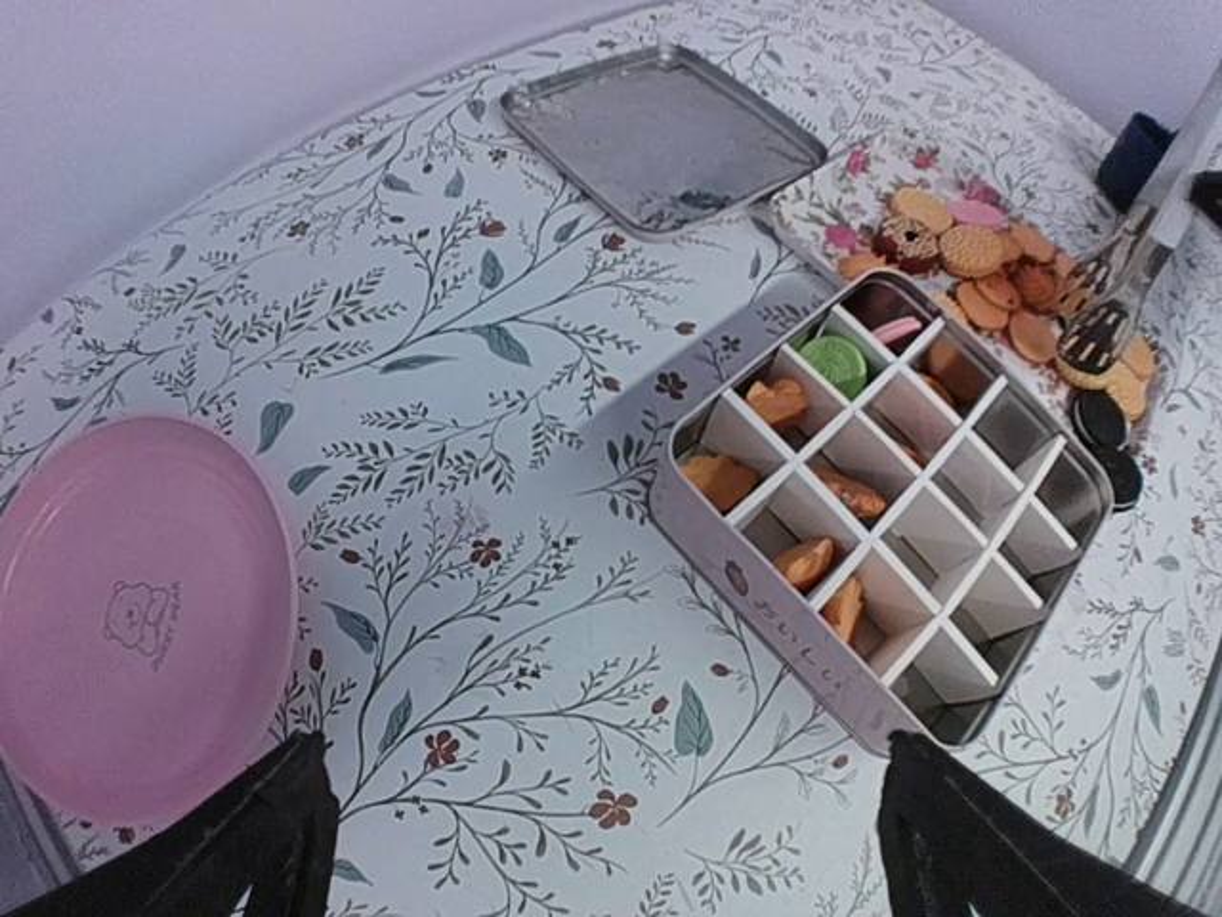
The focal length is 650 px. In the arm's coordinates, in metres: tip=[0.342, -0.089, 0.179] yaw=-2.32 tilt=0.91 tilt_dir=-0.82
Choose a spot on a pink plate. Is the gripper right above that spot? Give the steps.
Pink plate: pixel (149, 577)
Spot straight below the gripper: (572, 762)
Offset right in the image ~ -0.209 m
Offset up in the image ~ 0.066 m
Image right, in the arm's axes = (cos(yaw), sin(yaw)) = (cos(-2.32), sin(-2.32)) = (-0.681, -0.732)
Image up, in the arm's axes = (-sin(yaw), cos(yaw)) = (0.732, -0.681)
Move = offset right * image right + offset up * image up = -0.209 * (-0.681, -0.732) + 0.066 * (0.732, -0.681) = (0.191, 0.108) m
Goal = tip + move = (0.342, -0.089) + (0.191, 0.108) = (0.533, 0.019) m
Length of the move = sqrt(0.191**2 + 0.108**2) = 0.219 m
Lined up (within 0.02 m)? 0.219 >= 0.02, so no
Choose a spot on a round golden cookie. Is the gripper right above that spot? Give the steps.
Round golden cookie: pixel (969, 247)
Spot straight below the gripper: (572, 762)
Offset right in the image ~ 0.261 m
Offset up in the image ~ 0.297 m
Image right, in the arm's axes = (cos(yaw), sin(yaw)) = (cos(-2.32), sin(-2.32)) = (-0.681, -0.732)
Image up, in the arm's axes = (-sin(yaw), cos(yaw)) = (0.732, -0.681)
Move = offset right * image right + offset up * image up = 0.261 * (-0.681, -0.732) + 0.297 * (0.732, -0.681) = (0.040, -0.393) m
Goal = tip + move = (0.342, -0.089) + (0.040, -0.393) = (0.382, -0.482) m
Length of the move = sqrt(0.040**2 + (-0.393)**2) = 0.395 m
Lined up (within 0.02 m)? 0.395 >= 0.02, so no
